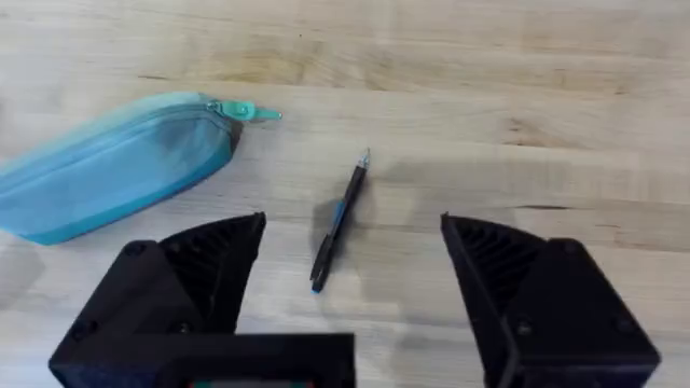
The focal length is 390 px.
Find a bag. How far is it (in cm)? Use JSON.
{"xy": [113, 163], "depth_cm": 31.6}
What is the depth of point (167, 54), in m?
0.402
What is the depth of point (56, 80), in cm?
40.6
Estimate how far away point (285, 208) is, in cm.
39.1
